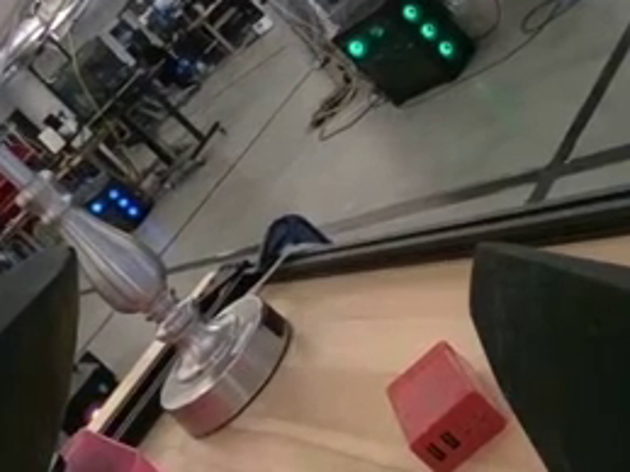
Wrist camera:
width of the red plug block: 45mm
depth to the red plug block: 393mm
